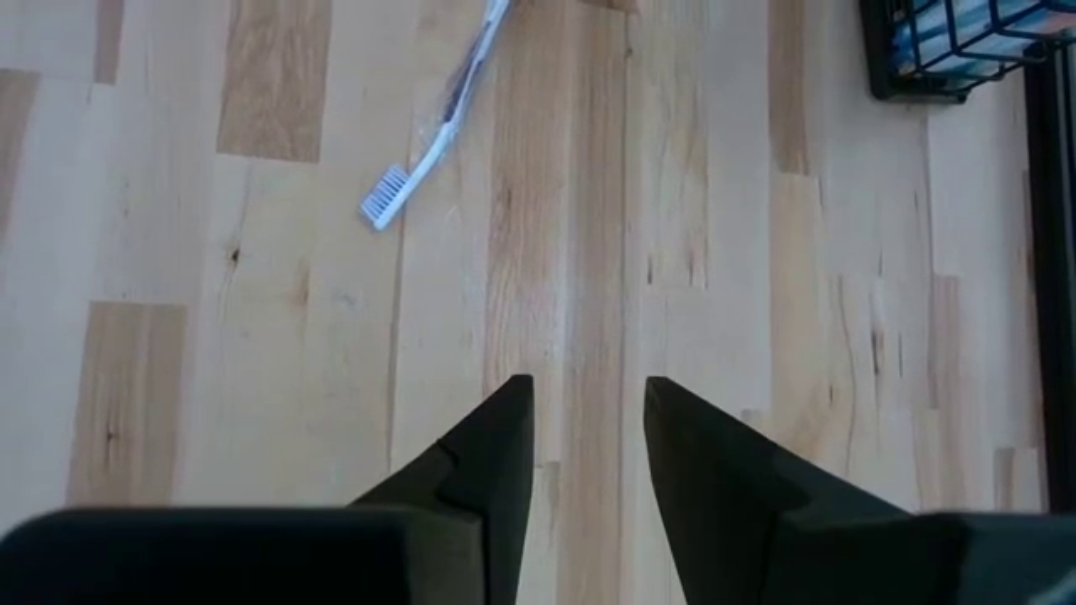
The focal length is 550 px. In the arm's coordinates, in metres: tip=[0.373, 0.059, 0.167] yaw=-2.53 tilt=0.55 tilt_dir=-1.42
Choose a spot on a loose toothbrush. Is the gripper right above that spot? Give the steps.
Loose toothbrush: pixel (441, 138)
Going straight down, the gripper lands at: (466, 383)
Error right in the picture ≈ -0.018 m
Error up in the picture ≈ 0.126 m
Picture right, in the arm's axes = (cos(yaw), sin(yaw)) = (cos(-2.53), sin(-2.53)) = (-0.819, -0.574)
Picture up, in the arm's axes = (-sin(yaw), cos(yaw)) = (0.574, -0.819)
Move = error right * picture right + error up * picture up = -0.018 * (-0.819, -0.574) + 0.126 * (0.574, -0.819) = (0.087, -0.093) m
Goal = tip + move = (0.373, 0.059) + (0.087, -0.093) = (0.460, -0.034) m
Distance to move = sqrt(0.087^2 + (-0.093)^2) = 0.127 m
Lined up (within 0.02 m)? 0.127 >= 0.02, so no
